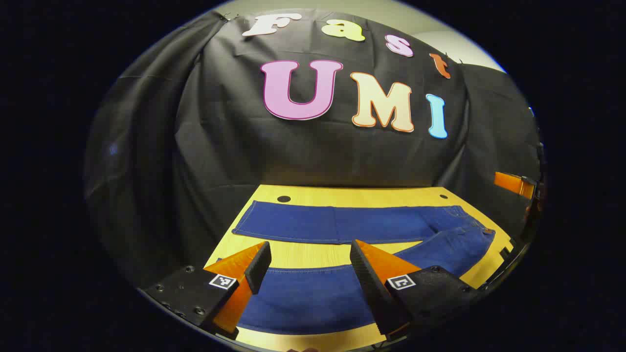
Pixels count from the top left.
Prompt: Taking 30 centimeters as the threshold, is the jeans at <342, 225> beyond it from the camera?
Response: yes

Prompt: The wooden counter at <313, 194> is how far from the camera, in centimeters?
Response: 62.8 centimeters

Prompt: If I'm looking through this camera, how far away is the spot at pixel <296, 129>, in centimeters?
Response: 59.5 centimeters

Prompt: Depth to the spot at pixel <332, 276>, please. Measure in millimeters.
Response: 241 millimeters

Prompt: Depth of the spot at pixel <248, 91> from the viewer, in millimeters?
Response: 518 millimeters

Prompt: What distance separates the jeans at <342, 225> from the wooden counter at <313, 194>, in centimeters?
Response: 23.2 centimeters

